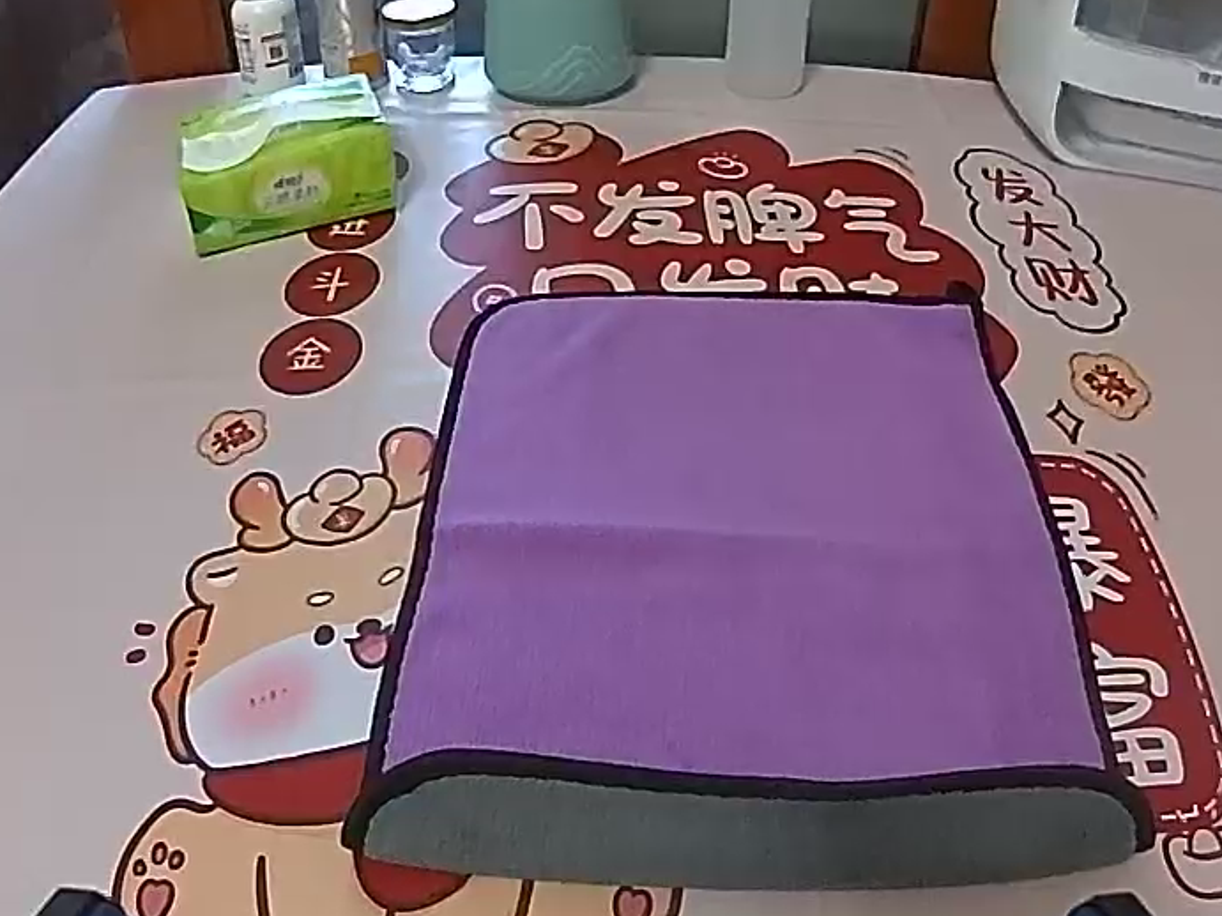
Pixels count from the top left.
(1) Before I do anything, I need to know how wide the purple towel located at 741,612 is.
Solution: about 295 mm
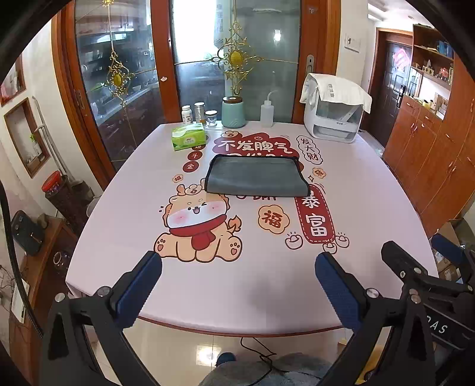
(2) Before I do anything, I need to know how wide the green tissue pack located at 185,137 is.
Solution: about 132 mm
